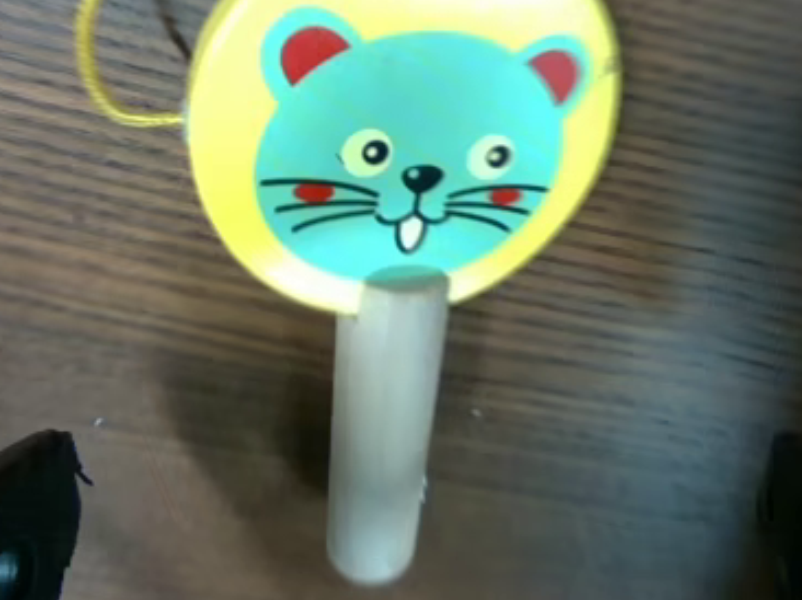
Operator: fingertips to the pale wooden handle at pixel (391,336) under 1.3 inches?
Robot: Yes.
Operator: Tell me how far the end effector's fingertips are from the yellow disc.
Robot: Estimated at 1.9 inches.
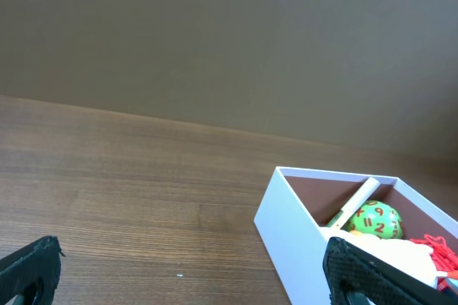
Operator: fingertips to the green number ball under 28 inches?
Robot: Yes.
